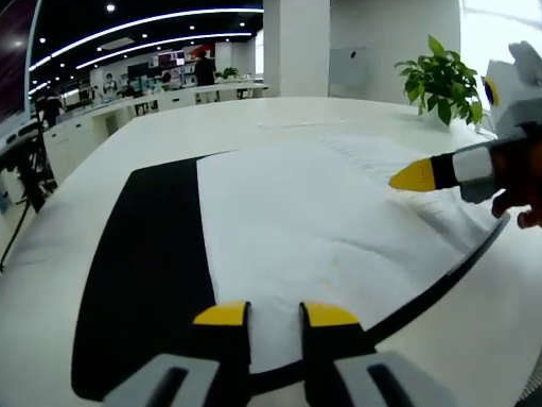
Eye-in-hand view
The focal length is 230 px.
the camera and the point at (x=246, y=246) less than 0.3 m apart? Write 1 for yes and 0 for no.
1
the camera and the point at (x=193, y=235) less than 0.077 m apart? Write 1 for yes and 0 for no.
0
the camera and the point at (x=415, y=225) less than 0.11 m apart? Write 1 for yes and 0 for no.
0
the camera and the point at (x=362, y=324) less than 0.22 m apart? Write 1 for yes and 0 for no.
1
